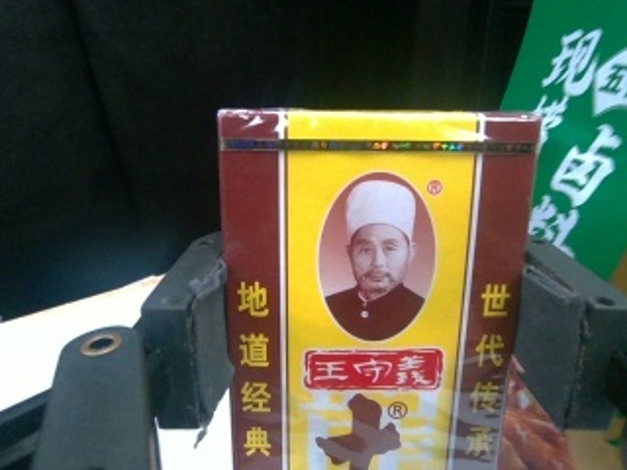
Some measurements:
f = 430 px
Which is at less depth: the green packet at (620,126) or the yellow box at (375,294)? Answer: The yellow box.
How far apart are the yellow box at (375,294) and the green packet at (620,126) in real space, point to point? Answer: 98 mm.
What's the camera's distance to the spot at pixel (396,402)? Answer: 89 mm.
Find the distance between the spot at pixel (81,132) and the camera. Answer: 994 mm.
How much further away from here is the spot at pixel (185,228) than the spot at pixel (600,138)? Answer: 1091 mm.
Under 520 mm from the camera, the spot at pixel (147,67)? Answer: No.
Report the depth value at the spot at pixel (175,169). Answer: 1131 mm.
